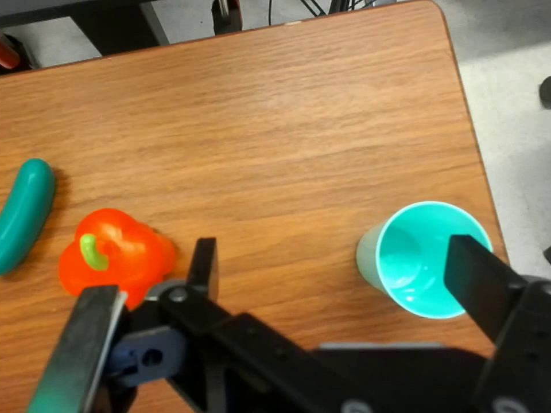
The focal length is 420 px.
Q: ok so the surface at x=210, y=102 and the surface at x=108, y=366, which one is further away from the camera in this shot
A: The surface at x=210, y=102.
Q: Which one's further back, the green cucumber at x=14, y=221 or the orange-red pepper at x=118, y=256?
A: The green cucumber.
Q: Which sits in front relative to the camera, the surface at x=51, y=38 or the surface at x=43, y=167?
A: The surface at x=43, y=167.
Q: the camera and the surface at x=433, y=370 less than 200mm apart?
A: Yes.
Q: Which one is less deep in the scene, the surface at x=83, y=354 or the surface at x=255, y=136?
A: The surface at x=83, y=354.
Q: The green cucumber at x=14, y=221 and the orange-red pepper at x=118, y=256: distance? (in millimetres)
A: Approximately 82mm.
